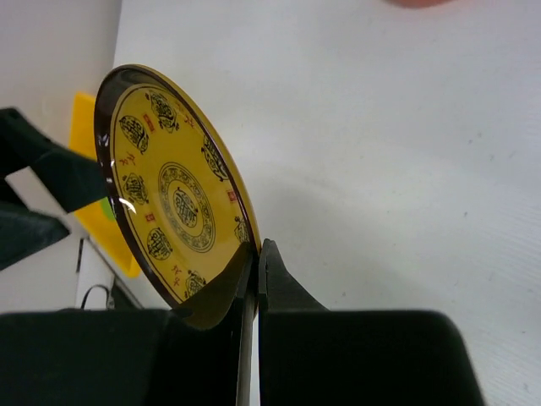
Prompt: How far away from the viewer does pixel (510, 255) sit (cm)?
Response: 22.8

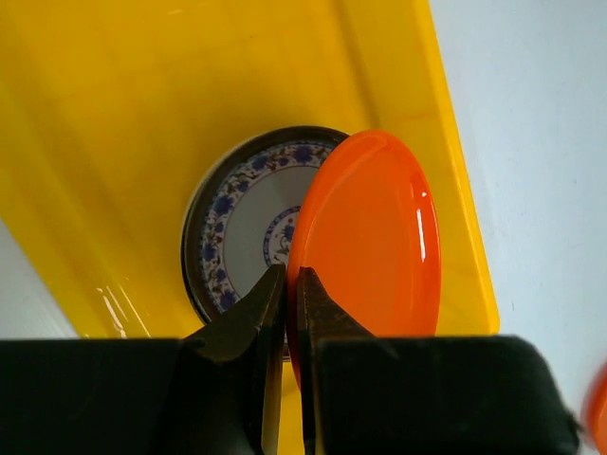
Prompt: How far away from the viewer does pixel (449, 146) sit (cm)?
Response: 23.8

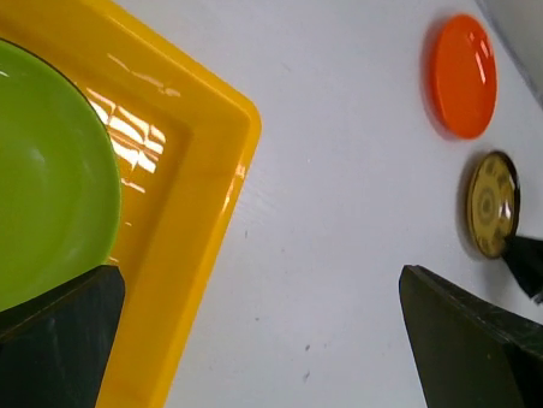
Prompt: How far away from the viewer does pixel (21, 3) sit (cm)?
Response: 25.1

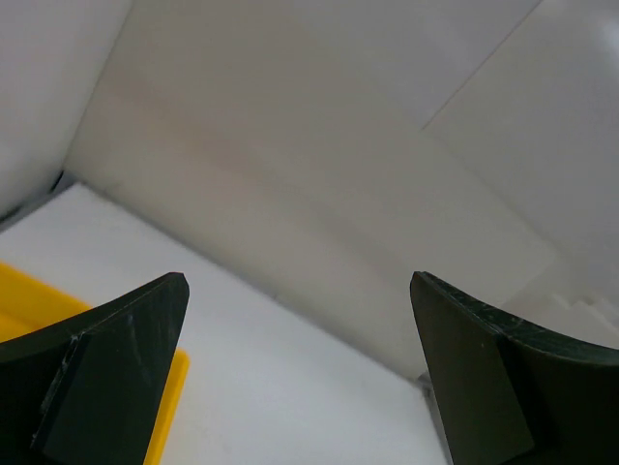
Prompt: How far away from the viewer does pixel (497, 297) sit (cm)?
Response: 105.8

